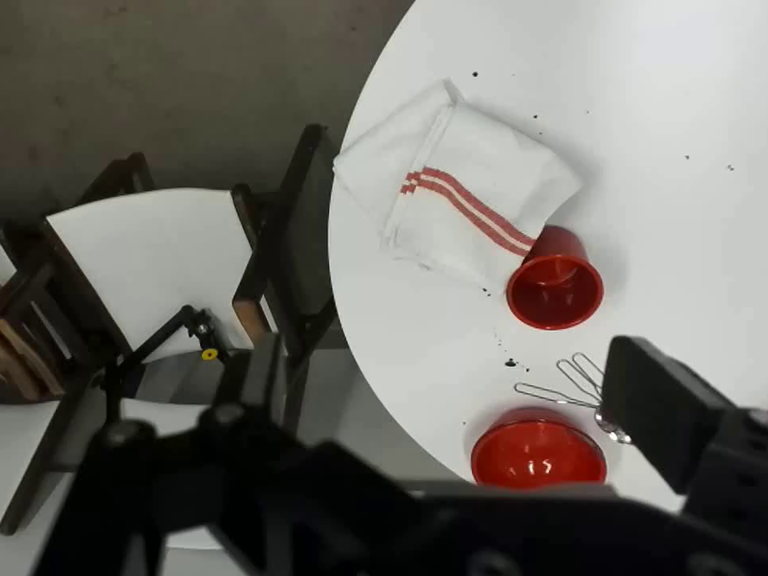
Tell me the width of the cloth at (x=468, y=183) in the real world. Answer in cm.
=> about 21 centimeters
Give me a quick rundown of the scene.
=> A round white table holds a folded white cloth with red stripes, a red cup, a red bowl and some metal utensils with wire handles. Chairs with white seats and dark frames are off to the left on a grey floor. Dark gripper parts block the bottom of the view.
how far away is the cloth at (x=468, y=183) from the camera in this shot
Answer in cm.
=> about 60 centimeters
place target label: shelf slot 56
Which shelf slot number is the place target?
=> The place target is shelf slot 56.
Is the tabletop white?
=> Yes, the tabletop is white.
